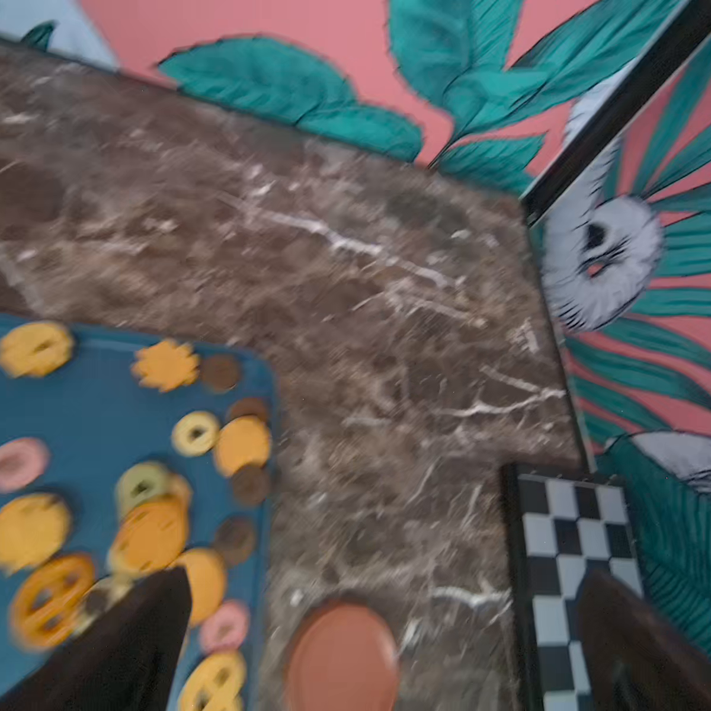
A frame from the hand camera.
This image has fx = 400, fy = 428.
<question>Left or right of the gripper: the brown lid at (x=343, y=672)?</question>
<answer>Left.</answer>
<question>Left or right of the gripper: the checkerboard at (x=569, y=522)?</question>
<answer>Right.</answer>
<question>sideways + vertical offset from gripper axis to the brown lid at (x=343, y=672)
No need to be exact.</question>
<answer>Left: 3 cm, then down: 21 cm.</answer>
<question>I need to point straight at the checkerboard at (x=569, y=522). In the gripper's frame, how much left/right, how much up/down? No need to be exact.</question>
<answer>Right: 18 cm, then down: 20 cm.</answer>
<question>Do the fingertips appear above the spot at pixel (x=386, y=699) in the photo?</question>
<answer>Yes.</answer>
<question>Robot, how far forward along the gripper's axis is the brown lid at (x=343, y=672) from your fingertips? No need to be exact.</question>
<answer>10 cm.</answer>
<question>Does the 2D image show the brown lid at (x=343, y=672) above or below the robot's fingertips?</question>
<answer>Below.</answer>
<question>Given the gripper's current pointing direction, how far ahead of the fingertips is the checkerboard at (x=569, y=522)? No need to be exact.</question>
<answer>21 cm.</answer>
